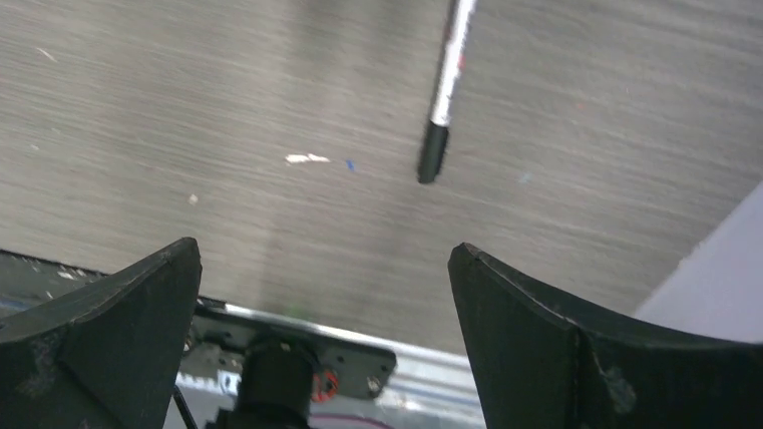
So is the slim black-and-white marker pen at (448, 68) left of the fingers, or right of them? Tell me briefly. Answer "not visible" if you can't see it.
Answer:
Right for the slim black-and-white marker pen at (448, 68).
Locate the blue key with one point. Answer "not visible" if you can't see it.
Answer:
not visible
